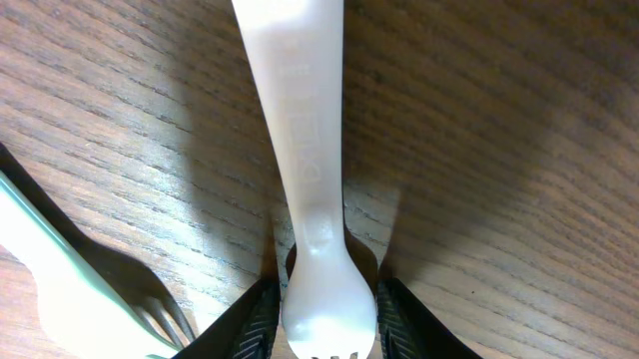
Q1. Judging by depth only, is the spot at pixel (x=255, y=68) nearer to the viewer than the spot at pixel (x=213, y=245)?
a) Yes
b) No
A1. a

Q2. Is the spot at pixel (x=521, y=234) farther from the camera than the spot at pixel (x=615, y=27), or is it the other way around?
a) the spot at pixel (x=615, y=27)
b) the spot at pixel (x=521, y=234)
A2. b

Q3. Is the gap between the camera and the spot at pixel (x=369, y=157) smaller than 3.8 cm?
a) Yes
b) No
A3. b

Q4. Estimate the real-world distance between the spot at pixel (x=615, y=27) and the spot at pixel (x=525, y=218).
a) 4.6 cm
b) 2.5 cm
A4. a

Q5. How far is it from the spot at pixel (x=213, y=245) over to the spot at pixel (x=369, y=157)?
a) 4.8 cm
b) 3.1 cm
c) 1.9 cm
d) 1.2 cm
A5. a

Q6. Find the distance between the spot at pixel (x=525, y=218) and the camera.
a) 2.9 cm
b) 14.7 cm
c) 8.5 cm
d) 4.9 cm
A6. c

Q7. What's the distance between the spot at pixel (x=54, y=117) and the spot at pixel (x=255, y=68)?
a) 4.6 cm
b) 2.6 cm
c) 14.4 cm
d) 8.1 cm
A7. a

